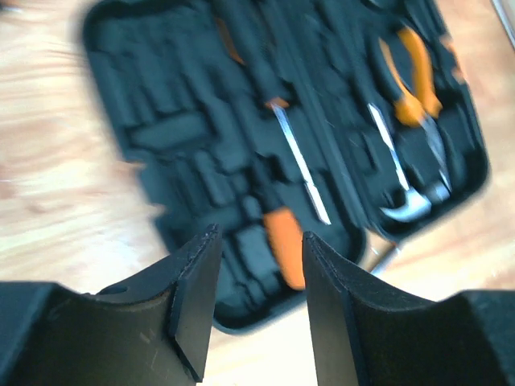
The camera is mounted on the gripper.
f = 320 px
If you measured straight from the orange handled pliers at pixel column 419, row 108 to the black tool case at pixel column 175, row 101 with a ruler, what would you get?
21.3 cm.
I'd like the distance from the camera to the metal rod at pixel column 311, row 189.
25.4 cm.
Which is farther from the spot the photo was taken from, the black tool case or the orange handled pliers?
The orange handled pliers.
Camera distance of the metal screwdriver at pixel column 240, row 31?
22.9 cm.
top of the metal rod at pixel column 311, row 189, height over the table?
2.5 cm.
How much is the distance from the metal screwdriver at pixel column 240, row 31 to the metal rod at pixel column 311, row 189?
13.1 cm.
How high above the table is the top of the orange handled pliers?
2.8 cm.
